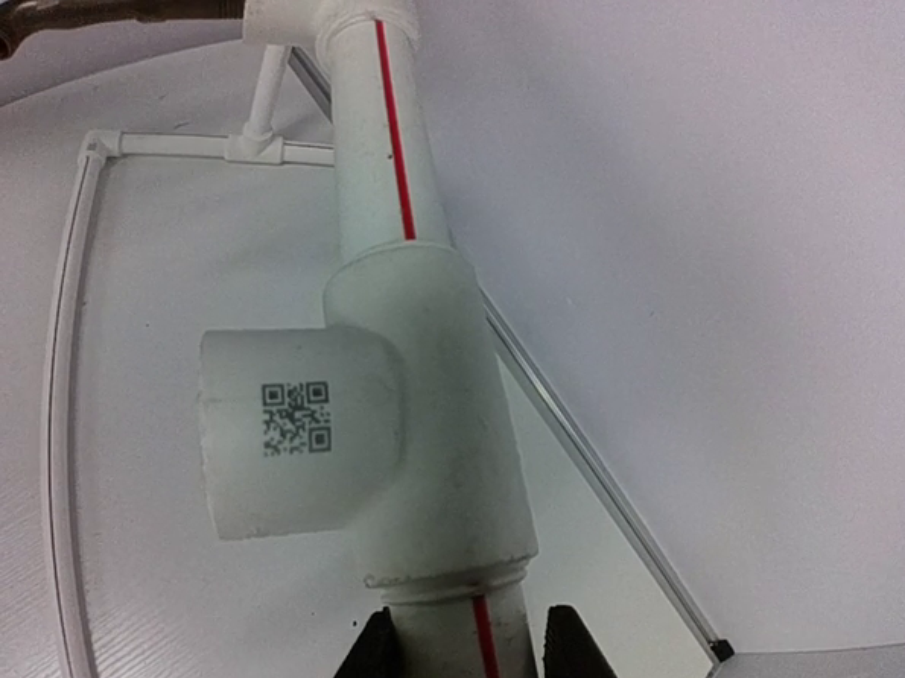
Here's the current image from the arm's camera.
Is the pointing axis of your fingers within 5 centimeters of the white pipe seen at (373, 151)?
No
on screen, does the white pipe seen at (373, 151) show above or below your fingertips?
Above
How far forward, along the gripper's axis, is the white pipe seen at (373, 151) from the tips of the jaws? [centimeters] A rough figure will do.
6
